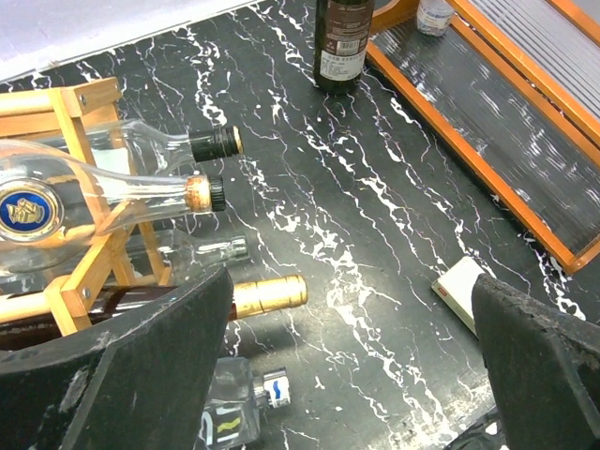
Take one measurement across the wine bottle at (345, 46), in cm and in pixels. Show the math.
Physical size ~ 6.7 cm
Opposite edges: (315, 44), (366, 48)
Apparent size = sqrt((366 - 315)**2 + (48 - 44)**2) = 51 px
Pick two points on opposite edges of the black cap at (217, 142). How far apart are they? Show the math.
Physical size ~ 4.6 cm
Opposite edges: (192, 147), (240, 139)
Apparent size = sqrt((240 - 192)**2 + (147 - 139)**2) = 49 px
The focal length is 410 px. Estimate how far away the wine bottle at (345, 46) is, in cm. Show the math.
Depth = focal length * physical size / apparent size = 410 * 6.7 / 51 = 53.9 cm
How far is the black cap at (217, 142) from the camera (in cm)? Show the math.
Depth = focal length * physical size / apparent size = 410 * 4.6 / 49 = 38.5 cm
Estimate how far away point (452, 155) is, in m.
0.602
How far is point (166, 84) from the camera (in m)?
0.590
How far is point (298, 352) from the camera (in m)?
0.467
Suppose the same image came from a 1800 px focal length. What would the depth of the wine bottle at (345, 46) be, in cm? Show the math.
Depth = focal length * physical size / apparent size = 1800 * 6.7 / 51 = 236.5 cm
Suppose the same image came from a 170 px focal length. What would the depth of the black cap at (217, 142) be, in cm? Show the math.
Depth = focal length * physical size / apparent size = 170 * 4.6 / 49 = 16.0 cm
